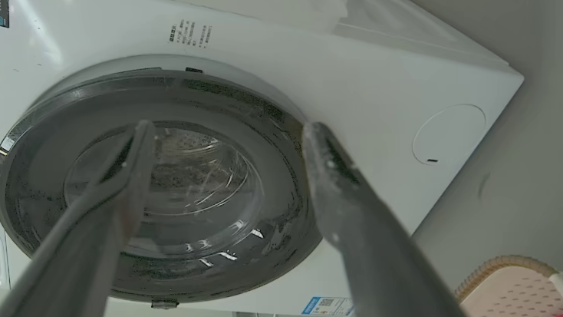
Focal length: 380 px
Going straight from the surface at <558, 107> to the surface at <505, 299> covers 26.5 centimeters.
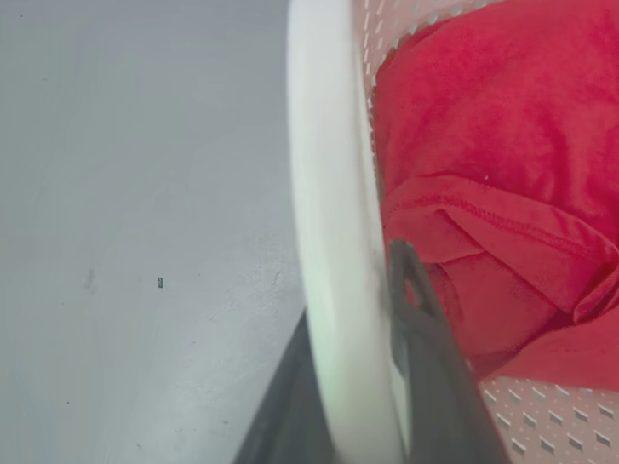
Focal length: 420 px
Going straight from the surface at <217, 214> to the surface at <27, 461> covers 33.1 centimeters.
